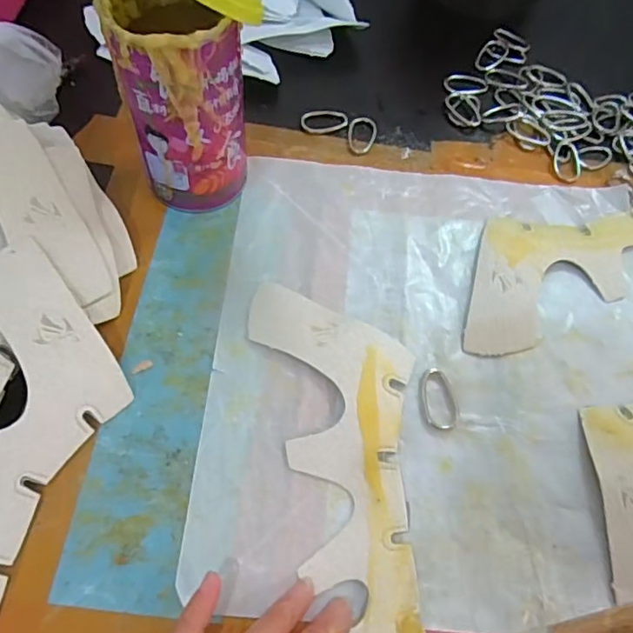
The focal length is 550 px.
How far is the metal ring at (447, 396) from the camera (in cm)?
29.8
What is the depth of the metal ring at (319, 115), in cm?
39.3
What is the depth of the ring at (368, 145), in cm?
38.9
